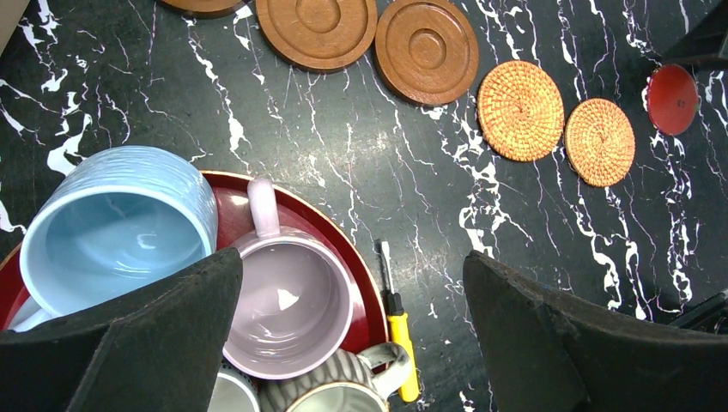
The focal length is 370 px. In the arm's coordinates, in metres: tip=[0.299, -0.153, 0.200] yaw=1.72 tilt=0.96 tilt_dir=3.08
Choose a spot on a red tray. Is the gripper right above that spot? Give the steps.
Red tray: at (299, 215)
Going straight down, the gripper lands at: (311, 244)
Offset right in the picture ≈ 0.002 m
Offset up in the picture ≈ 0.022 m
Picture right, in the arm's axes = (cos(yaw), sin(yaw)) = (cos(1.72), sin(1.72)) = (-0.149, 0.989)
Picture up, in the arm's axes = (-sin(yaw), cos(yaw)) = (-0.989, -0.149)
Move = offset right × picture right + offset up × picture up = 0.002 × (-0.149, 0.989) + 0.022 × (-0.989, -0.149) = (-0.022, -0.001) m
Target = tip + move = (0.299, -0.153) + (-0.022, -0.001) = (0.277, -0.154) m
Length of the move = √((-0.022)² + (-0.001)²) = 0.022 m
Lined up (within 0.02 m)? 0.022 ≥ 0.02, so no
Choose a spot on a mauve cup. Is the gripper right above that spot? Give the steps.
Mauve cup: at (292, 319)
Going straight down, the gripper lands at: (311, 244)
Offset right in the picture ≈ -0.007 m
Offset up in the picture ≈ -0.058 m
Picture right, in the arm's axes = (cos(yaw), sin(yaw)) = (cos(1.72), sin(1.72)) = (-0.149, 0.989)
Picture up, in the arm's axes = (-sin(yaw), cos(yaw)) = (-0.989, -0.149)
Move = offset right × picture right + offset up × picture up = -0.007 × (-0.149, 0.989) + (-0.058) × (-0.989, -0.149) = (0.058, 0.002) m
Target = tip + move = (0.299, -0.153) + (0.058, 0.002) = (0.357, -0.151) m
Length of the move = √(0.058² + 0.002²) = 0.058 m
Lined up (within 0.02 m)? 0.058 ≥ 0.02, so no
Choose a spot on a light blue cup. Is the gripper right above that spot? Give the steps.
Light blue cup: at (122, 227)
Going straight down, the gripper lands at: (311, 244)
Offset right in the picture ≈ -0.128 m
Offset up in the picture ≈ 0.010 m
Picture right, in the arm's axes = (cos(yaw), sin(yaw)) = (cos(1.72), sin(1.72)) = (-0.149, 0.989)
Picture up, in the arm's axes = (-sin(yaw), cos(yaw)) = (-0.989, -0.149)
Move = offset right × picture right + offset up × picture up = -0.128 × (-0.149, 0.989) + 0.010 × (-0.989, -0.149) = (0.009, -0.128) m
Target = tip + move = (0.299, -0.153) + (0.009, -0.128) = (0.308, -0.281) m
Length of the move = √(0.009² + (-0.128)²) = 0.128 m
Lined up (within 0.02 m)? 0.128 ≥ 0.02, so no
